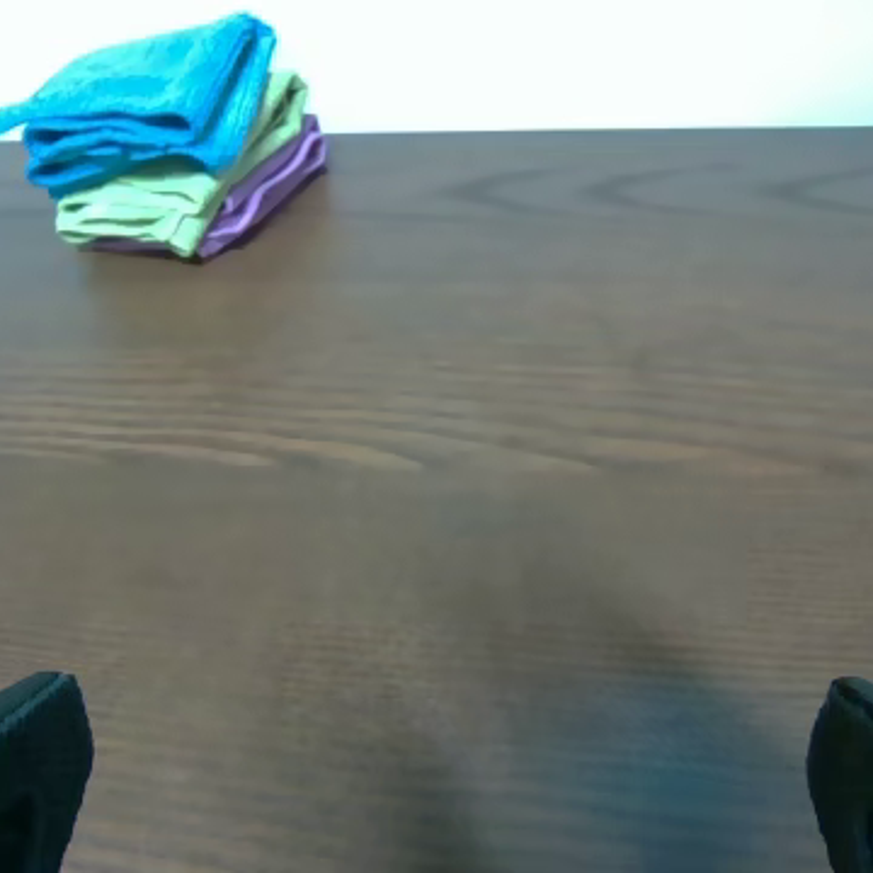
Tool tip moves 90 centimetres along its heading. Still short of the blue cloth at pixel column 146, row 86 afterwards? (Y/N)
N
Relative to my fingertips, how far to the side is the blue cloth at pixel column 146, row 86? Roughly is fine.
Left: 16 centimetres
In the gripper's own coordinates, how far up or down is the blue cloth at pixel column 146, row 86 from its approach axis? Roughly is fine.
Up: 6 centimetres
